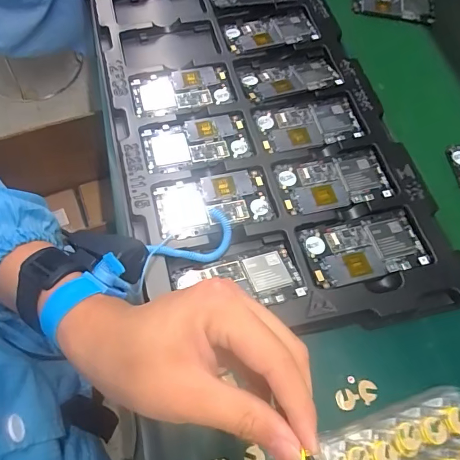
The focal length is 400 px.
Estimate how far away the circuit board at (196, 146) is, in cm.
48.3
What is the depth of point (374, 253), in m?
0.42
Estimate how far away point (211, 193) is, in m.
0.45
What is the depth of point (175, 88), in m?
0.51
